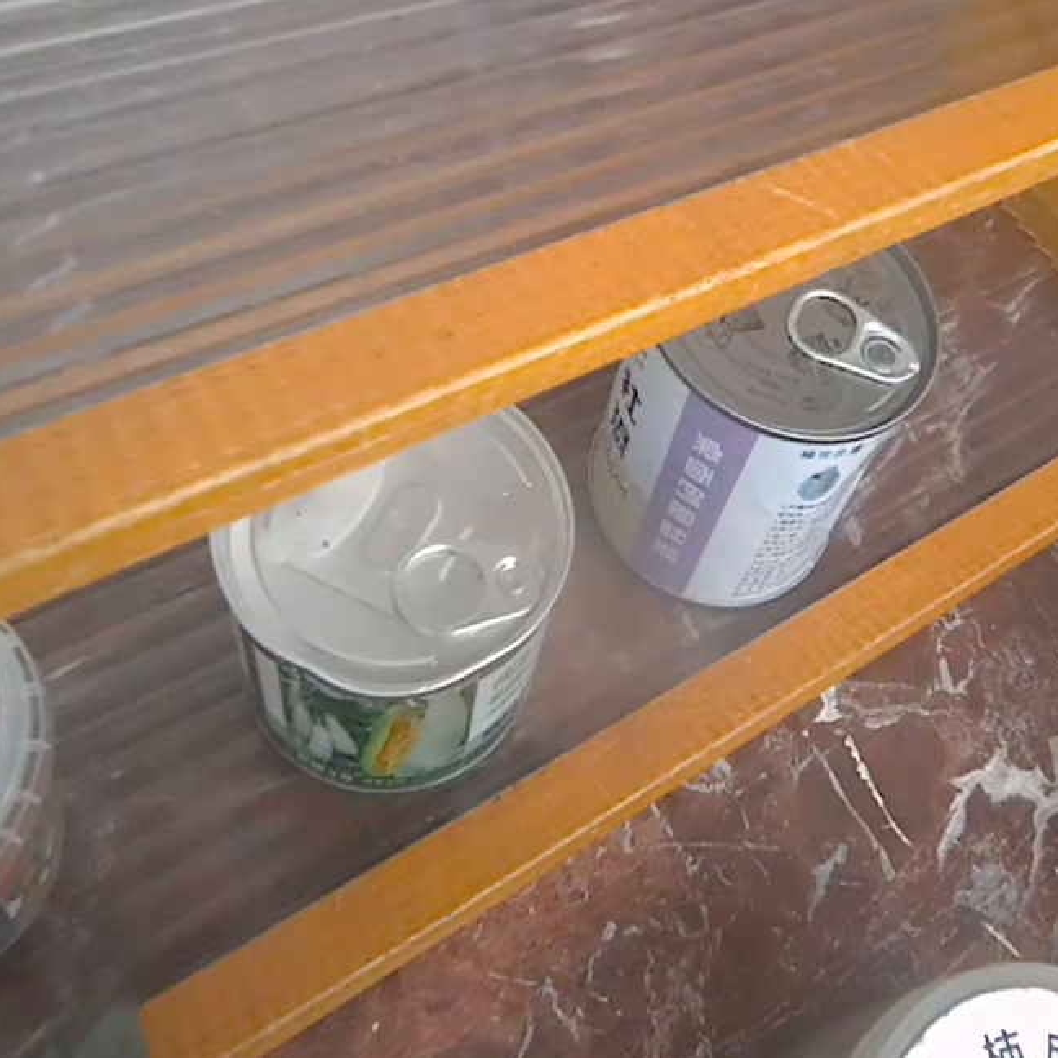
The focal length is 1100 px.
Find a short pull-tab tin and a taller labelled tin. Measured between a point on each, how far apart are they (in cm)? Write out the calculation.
Short pull-tab tin: at (841, 335), depth ≈ 26.6 cm
Taller labelled tin: at (753, 417), depth ≈ 24.7 cm
Gap across the image ≈ 3.0 cm
Depth gap = 26.6 − 24.7 = 1.9 cm
Straight-line distance = √(gap across the image² + depth gap²) = √(3.0² + 1.9²) = 3.6 cm
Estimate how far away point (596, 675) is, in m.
0.31
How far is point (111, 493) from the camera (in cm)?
13.9
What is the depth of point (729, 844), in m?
0.30
